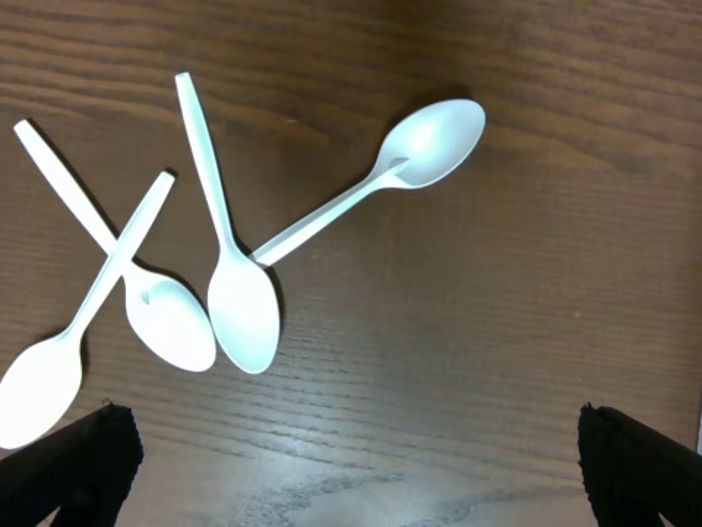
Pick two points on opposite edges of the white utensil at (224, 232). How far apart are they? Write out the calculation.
Real size ≈ 16.9 cm
Endpoints: (185, 74), (259, 372)
Apparent size = √((259 - 185)² + (372 - 74)²) = 307 px
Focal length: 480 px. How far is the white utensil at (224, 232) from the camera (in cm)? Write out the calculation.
Depth = focal length · real size / apparent size = 480 · 16.9 / 307 = 26.4 cm
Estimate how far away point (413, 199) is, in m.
0.265
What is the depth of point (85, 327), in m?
0.260
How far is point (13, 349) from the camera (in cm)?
26.3
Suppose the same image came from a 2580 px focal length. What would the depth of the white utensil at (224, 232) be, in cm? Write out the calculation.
Depth = focal length · real size / apparent size = 2580 · 16.9 / 307 = 142.0 cm
